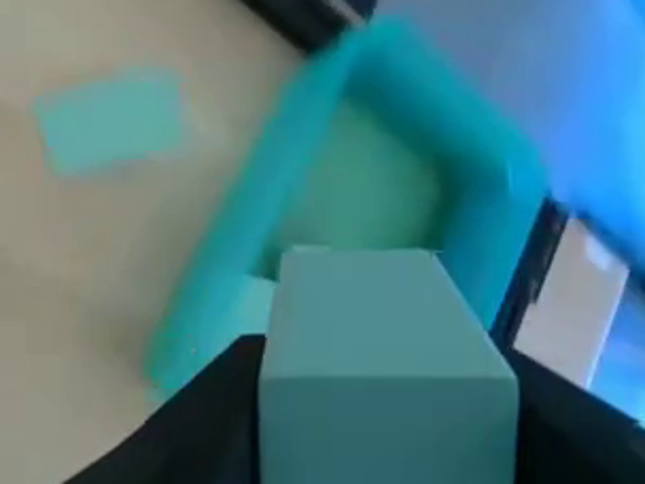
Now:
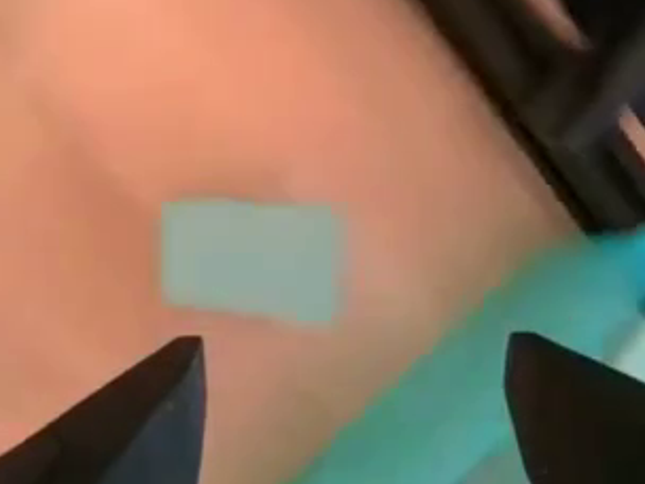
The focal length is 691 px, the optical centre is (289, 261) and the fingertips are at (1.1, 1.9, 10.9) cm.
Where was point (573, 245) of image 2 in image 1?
[300, 64]
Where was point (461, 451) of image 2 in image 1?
[271, 198]
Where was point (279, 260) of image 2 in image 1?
[128, 118]
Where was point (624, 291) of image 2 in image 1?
[334, 81]
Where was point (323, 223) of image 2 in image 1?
[151, 86]
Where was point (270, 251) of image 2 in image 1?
[121, 114]
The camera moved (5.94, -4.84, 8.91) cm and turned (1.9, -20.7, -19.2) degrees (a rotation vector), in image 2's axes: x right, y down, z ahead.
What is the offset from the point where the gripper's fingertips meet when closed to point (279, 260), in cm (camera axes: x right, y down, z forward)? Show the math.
Match in image 1: (128, 118)
Lens distortion: small
Corrected for the turn = (128, 118) rotated by (-1.9, 20.7, 19.2) degrees = (428, 140)
Disparity in x = 428 − 279 = 149 px
Pixels from centre = 428 − 289 = 139 px
Depth = (focal length × move right − pixels from centre × move ahead) ÷ disparity = (691 × 5.94 − 139 × 8.91) ÷ 149 = (4104.54 − 1238.49) ÷ 149 = 2866.05 ÷ 149 = 19.2 cm
Right of the camera = (x − centre x) × depth ÷ focal length = (279 − 289) × 19.2 ÷ 691 = -0.3 cm
Down from the camera = (y − centre y) × depth ÷ focal length = (260 − 261) × 19.2 ÷ 691 = 0.0 cm
From the fingertips = (right, down, depth) − fingertips = (-0.3, 0.0, 19.2) − (1.1, 1.9, 10.9) = (-1.4, -1.9, 8.3) cm
Between the fingers? no
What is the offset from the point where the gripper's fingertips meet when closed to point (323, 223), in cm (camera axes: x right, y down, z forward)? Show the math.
Match in image 1: (151, 86)
Lens distortion: small
Corrected for the turn = (151, 86) rotated by (-1.9, 20.7, 19.2) degrees = (461, 115)
Disparity in x = 461 − 323 = 138 px
Pixels from centre = 461 − 289 = 172 px
Depth = (focal length × move right − pixels from centre × move ahead) ÷ disparity = (691 × 5.94 − 172 × 8.91) ÷ 138 = (4104.54 − 1532.52) ÷ 138 = 2572.02 ÷ 138 = 18.6 cm
Right of the camera = (x − centre x) × depth ÷ focal length = (323 − 289) × 18.6 ÷ 691 = 0.9 cm
Down from the camera = (y − centre y) × depth ÷ focal length = (223 − 261) × 18.6 ÷ 691 = -1.0 cm
From the fingertips = (right, down, depth) − fingertips = (0.9, -1.0, 18.6) − (1.1, 1.9, 10.9) = (-0.2, -2.9, 7.7) cm
Between the fingers? no
